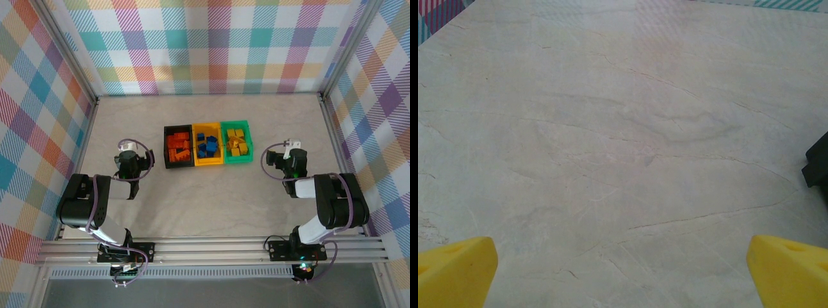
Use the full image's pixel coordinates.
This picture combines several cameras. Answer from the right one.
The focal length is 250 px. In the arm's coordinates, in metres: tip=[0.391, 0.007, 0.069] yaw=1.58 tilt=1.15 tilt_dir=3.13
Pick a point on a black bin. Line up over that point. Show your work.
Black bin: at (818, 164)
Spot straight below the gripper: (616, 283)
Offset right in the image ≈ 0.132 m
Offset up in the image ≈ 0.067 m
Image right, in the arm's axes = (cos(yaw), sin(yaw)) = (cos(1.58), sin(1.58)) = (-0.009, 1.000)
Image up, in the arm's axes = (-sin(yaw), cos(yaw)) = (-1.000, -0.009)
Move = offset right · image right + offset up · image up = 0.132 · (-0.009, 1.000) + 0.067 · (-1.000, -0.009) = (-0.068, 0.131) m
New position = tip + move = (0.391, 0.007) + (-0.068, 0.131) = (0.323, 0.138) m
Length of the move = √((-0.068)² + 0.131²) = 0.148 m
Lined up before the move (within 0.02 m)? 0.148 ≥ 0.02, so no
